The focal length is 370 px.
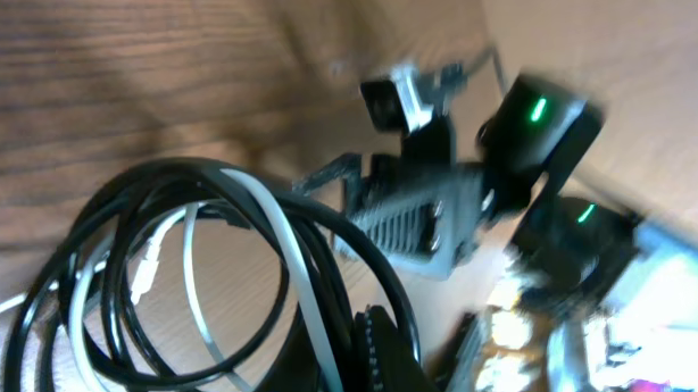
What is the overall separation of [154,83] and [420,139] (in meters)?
0.174

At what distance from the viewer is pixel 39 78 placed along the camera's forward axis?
184 mm

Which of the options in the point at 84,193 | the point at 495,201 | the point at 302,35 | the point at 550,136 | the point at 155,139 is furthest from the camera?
the point at 302,35

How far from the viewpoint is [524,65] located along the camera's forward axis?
0.759m

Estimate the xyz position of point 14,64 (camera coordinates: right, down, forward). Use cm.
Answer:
(-16.2, -6.4, 17.7)

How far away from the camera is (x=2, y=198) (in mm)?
172

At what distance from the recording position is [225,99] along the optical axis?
0.270m

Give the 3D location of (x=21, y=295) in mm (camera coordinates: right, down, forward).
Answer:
(-159, 48, 177)

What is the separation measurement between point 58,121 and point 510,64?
0.799m

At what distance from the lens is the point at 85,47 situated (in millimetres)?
200

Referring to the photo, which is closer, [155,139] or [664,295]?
[155,139]

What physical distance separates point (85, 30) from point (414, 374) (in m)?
0.241

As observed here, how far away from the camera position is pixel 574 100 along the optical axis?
9.64 inches

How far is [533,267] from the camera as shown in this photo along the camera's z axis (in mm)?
273

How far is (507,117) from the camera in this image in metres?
0.263

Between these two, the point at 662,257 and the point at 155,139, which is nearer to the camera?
the point at 155,139

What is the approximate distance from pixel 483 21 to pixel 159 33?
720 millimetres

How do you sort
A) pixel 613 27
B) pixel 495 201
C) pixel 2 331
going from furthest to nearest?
pixel 613 27 → pixel 495 201 → pixel 2 331

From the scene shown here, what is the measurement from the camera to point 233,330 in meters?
0.270

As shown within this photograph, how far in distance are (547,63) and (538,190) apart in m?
0.582

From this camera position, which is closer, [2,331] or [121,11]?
[2,331]

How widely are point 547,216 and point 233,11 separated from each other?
0.282 metres

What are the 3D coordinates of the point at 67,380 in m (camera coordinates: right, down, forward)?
(-0.145, 0.095, 0.188)
